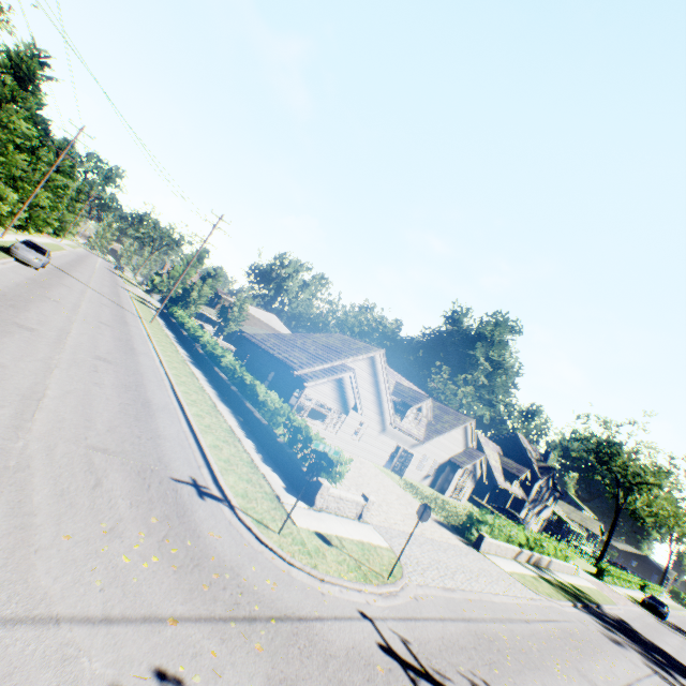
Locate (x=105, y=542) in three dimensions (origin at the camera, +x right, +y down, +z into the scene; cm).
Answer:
(-381, 321, 550)

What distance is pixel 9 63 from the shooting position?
68.0ft

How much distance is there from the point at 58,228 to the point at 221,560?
83221mm

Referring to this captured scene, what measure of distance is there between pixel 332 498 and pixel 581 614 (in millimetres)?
17870

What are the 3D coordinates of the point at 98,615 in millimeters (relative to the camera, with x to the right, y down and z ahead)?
(-3118, 3473, 4367)

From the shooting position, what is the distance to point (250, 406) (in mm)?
17359

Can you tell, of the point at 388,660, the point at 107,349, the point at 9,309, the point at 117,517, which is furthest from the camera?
the point at 107,349

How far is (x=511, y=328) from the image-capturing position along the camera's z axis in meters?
73.3

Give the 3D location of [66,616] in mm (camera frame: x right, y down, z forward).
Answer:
(-3341, 3315, 4152)

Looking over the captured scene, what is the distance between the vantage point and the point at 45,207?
143 ft

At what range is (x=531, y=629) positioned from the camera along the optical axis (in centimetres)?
1239

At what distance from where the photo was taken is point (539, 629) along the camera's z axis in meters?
12.9

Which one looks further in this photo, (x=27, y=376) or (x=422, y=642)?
(x=27, y=376)

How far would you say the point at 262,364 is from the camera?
2516 cm

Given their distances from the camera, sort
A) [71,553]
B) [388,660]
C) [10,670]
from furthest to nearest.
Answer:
[388,660]
[71,553]
[10,670]

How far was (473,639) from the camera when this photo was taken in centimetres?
930

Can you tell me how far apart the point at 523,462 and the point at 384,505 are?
40427 mm

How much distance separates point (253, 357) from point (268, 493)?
17.2 m

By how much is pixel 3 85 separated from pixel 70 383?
23.0 metres

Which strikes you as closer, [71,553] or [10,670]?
[10,670]

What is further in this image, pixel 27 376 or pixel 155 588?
pixel 27 376

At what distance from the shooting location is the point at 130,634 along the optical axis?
4.38 metres

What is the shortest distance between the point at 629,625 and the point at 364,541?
86.1ft
